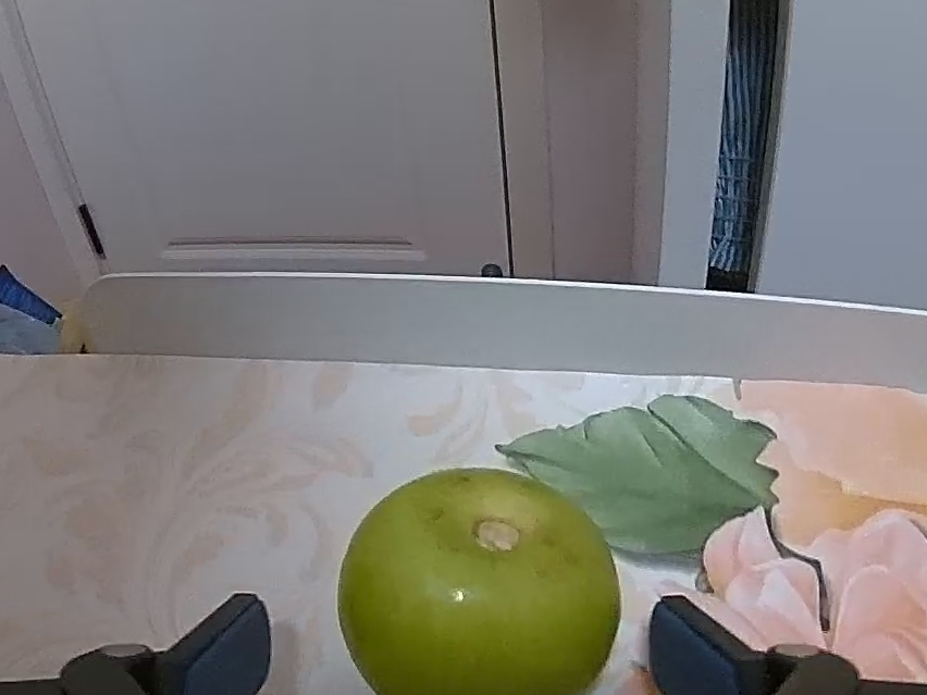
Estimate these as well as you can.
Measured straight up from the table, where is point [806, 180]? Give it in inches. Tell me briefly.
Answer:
It's 1.0 inches up.
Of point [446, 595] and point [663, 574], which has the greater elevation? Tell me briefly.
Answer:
It's point [446, 595].
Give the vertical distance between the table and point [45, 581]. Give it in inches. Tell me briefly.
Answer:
Its height is 0.0 inches.
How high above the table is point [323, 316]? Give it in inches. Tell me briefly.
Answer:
It's 0.8 inches up.
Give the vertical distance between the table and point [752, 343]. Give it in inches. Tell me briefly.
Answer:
Its height is 0.8 inches.
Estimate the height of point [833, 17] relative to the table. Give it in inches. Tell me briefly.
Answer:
Its height is 3.3 inches.
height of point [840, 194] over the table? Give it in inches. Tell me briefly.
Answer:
It's 0.9 inches up.
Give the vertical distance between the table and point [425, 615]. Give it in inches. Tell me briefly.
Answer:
It's 1.6 inches up.
